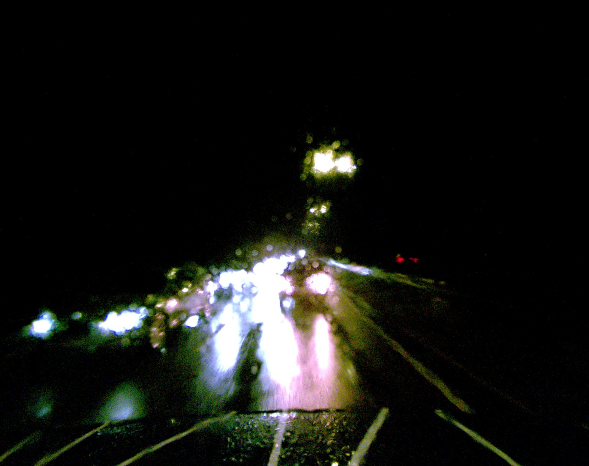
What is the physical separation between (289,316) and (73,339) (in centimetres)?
527

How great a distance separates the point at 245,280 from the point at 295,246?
700 centimetres

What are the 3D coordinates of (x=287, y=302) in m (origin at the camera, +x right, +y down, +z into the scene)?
(-0.21, 2.10, 8.89)

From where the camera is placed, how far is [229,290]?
11.8m

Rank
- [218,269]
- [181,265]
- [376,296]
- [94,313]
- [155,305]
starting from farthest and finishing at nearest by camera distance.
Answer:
[181,265], [218,269], [376,296], [155,305], [94,313]

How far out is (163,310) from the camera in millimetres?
5287

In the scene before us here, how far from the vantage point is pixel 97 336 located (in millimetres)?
4150

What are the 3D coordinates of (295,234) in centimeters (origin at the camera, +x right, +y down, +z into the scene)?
(3, 4, 890)

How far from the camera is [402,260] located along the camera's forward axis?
29.6 metres

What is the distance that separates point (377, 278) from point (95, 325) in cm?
1057

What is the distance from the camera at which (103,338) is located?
415cm

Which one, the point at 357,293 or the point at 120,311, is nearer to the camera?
the point at 120,311

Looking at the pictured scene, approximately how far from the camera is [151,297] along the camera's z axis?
501 centimetres

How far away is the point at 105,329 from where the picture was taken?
4200 mm

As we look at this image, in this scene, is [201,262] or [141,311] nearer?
[141,311]

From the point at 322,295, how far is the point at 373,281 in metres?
5.30

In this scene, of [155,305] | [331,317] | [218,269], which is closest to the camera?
[155,305]

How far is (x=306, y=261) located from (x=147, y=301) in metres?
5.04

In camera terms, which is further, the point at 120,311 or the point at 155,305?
the point at 155,305

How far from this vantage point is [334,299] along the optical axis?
426 inches

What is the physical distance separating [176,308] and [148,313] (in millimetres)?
999

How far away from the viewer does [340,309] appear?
28.6 ft

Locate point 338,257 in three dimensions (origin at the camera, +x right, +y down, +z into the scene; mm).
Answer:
(4277, 2376, 28694)
